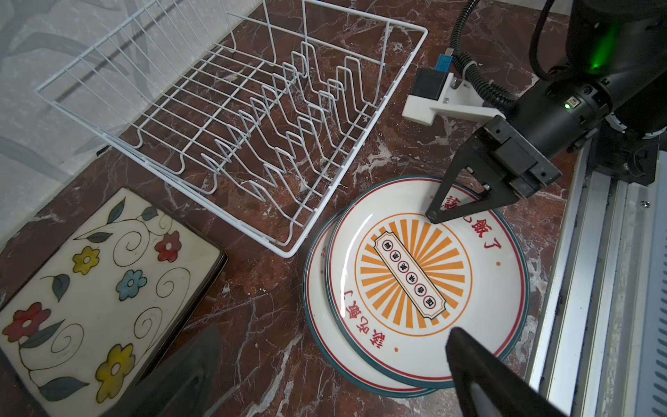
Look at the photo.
left or right for the dish rack near (246, 116)
Answer:
left
How far are you from the square flowered plate near (91, 319)? Measure from the fingertips. I need it in centimeters. Digits only.
Answer:
35.0
Ignoring left-right and up-down, how far ahead of the fingers along the gripper's pointing direction is the dish rack near (246, 116)? I need it in centimeters. Digits only.
Answer:
39.7
